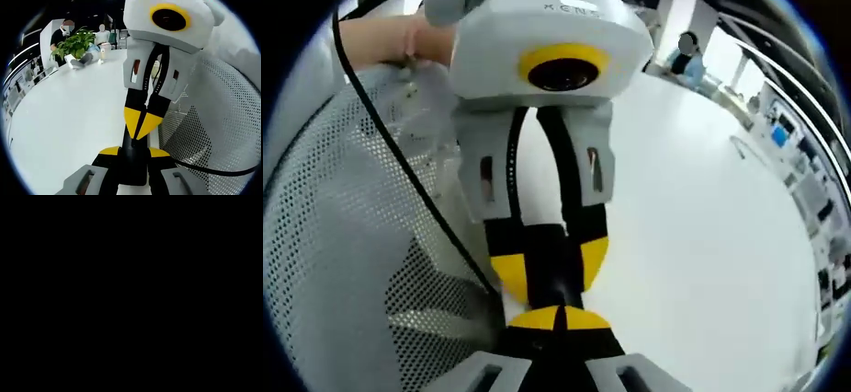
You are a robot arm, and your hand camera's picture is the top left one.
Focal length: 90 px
**Is the gap between the camera and the large white table located at 73,122 smaller than 8cm? Write 1 for yes and 0 for no.**
0

**What's the camera depth reading for the remote control located at 132,162? [cm] Round it.**
9cm.

**Answer this for the image: the surface at 88,87 closer to the camera than the pale cup located at 105,49? Write 1 for yes and 0 for no.**
1

**Could you check if the potted plant located at 75,43 is closer to the camera than 70cm? Write 1 for yes and 0 for no.**
1

**What depth does the camera see the surface at 173,44 at? [cm] Round it.**
6cm.

